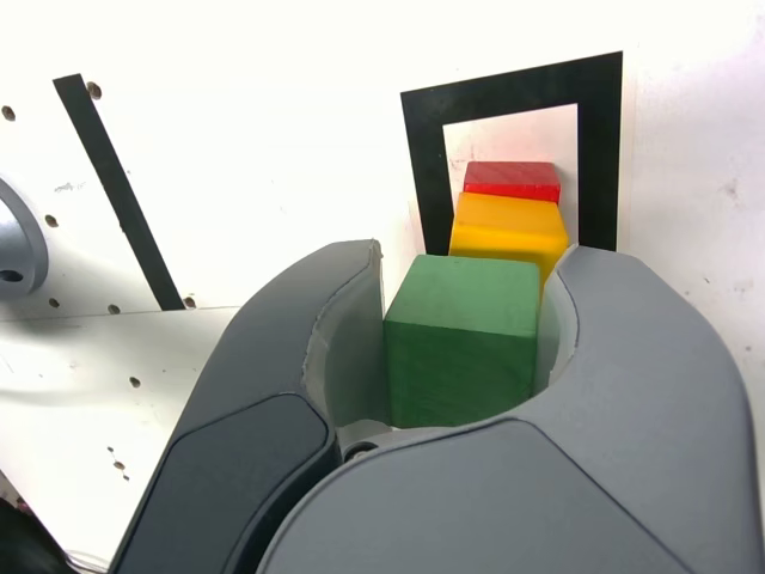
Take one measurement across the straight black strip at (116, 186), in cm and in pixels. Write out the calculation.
Actual size ≈ 14.9 cm
Opposite edges: (65, 76), (174, 309)
Size in pixels = √((174 - 65)² + (309 - 76)²) = 257 px
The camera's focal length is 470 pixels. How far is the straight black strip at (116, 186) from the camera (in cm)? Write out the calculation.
Distance from the camera = focal length × actual size / size in pixels = 470 × 14.9 / 257 = 27.2 cm
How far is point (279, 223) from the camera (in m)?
0.270
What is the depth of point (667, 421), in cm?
6.0
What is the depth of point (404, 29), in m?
0.209
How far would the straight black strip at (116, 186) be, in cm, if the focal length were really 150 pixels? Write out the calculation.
Distance from the camera = focal length × actual size / size in pixels = 150 × 14.9 / 257 = 8.7 cm
